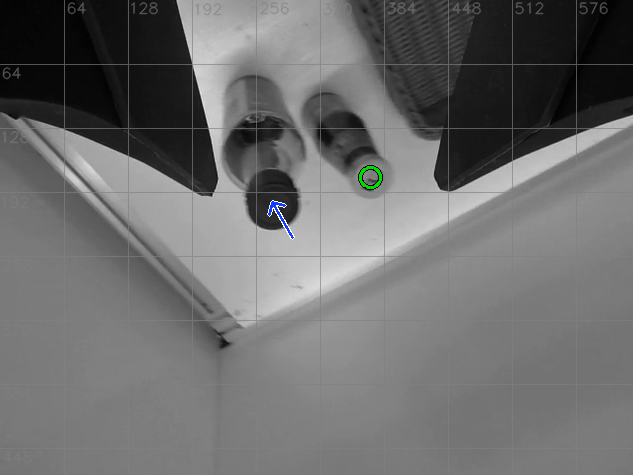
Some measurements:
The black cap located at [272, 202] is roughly 29 mm across.
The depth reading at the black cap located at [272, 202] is 221 mm.
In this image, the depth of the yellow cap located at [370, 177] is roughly 291 mm.
